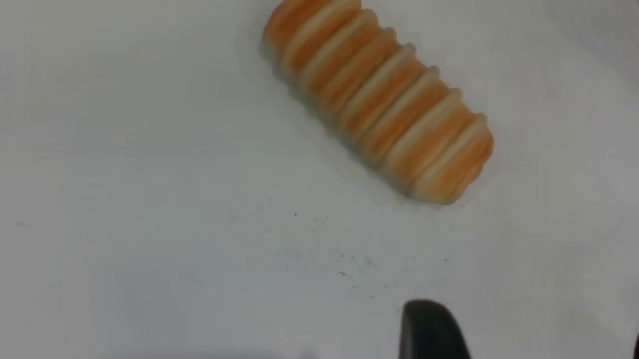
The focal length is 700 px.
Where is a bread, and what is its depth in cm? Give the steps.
Pixel: (407, 123)
Edges: (283, 2), (471, 180)
Size in the image = sqrt((471 - 283)^2 + (180 - 2)^2) = 259 px
Real size: about 13.0 cm
Depth = focal length * real size / size in the image = 700 * 13.0 / 259 = 35.1 cm
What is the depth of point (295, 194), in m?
0.37
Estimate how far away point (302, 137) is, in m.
0.38
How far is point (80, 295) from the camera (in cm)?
33.9
